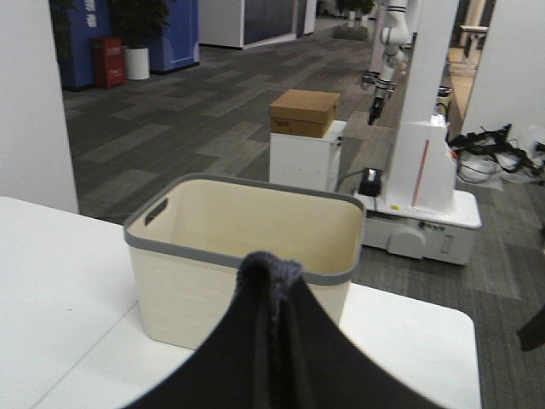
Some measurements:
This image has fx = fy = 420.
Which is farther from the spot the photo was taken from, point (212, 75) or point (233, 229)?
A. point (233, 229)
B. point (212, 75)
B.
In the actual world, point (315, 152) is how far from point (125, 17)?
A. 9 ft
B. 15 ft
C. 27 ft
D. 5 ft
B.
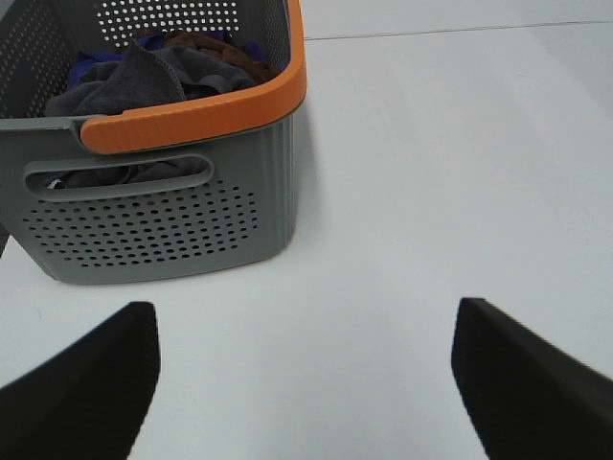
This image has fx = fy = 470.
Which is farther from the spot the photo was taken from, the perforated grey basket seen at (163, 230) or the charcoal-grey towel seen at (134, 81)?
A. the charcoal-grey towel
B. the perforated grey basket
A.
